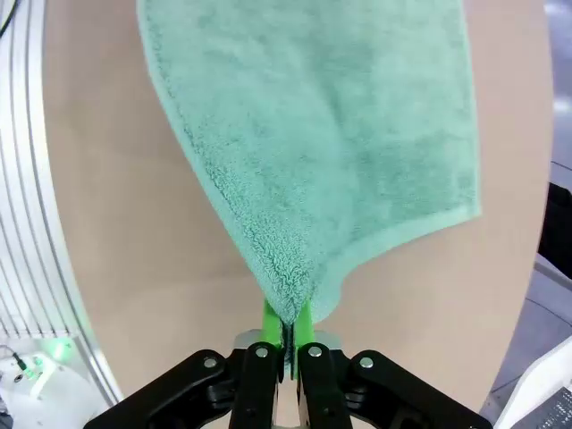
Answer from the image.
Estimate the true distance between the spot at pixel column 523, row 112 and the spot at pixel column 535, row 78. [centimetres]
The spot at pixel column 535, row 78 lies at a distance from the spot at pixel column 523, row 112 of about 6.0cm.
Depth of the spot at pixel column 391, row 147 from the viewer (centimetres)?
Measured from the camera, the spot at pixel column 391, row 147 is 29.0cm away.
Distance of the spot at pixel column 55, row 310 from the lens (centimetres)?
Measured from the camera, the spot at pixel column 55, row 310 is 40.6cm away.
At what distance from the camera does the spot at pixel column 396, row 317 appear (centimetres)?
The distance from the camera to the spot at pixel column 396, row 317 is 35.5cm.
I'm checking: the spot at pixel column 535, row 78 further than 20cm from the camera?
Yes.
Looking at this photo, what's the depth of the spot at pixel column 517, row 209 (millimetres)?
Relative to the camera, the spot at pixel column 517, row 209 sits at a depth of 353mm.
